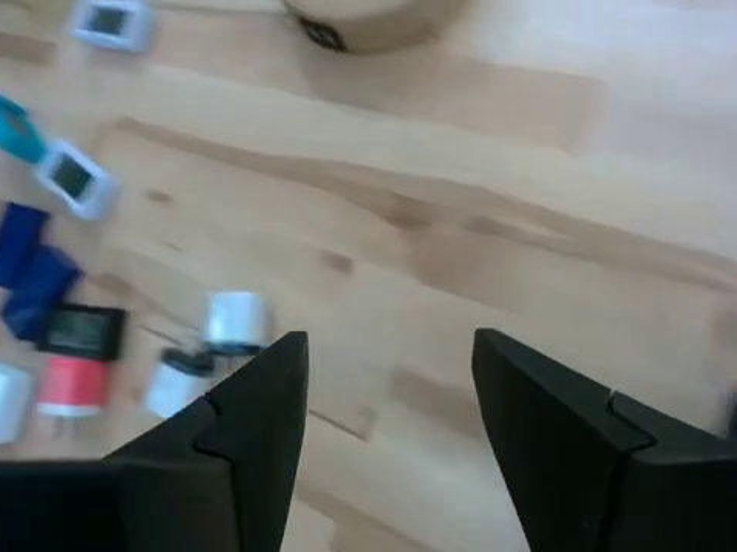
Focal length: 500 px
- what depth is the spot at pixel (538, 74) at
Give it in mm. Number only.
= 272
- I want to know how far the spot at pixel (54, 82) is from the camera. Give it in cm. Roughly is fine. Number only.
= 39
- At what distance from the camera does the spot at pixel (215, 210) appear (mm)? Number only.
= 321
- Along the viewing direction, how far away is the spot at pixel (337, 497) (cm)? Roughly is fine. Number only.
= 26
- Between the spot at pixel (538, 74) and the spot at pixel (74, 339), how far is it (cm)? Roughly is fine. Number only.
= 33
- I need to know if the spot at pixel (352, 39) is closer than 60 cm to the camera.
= Yes.
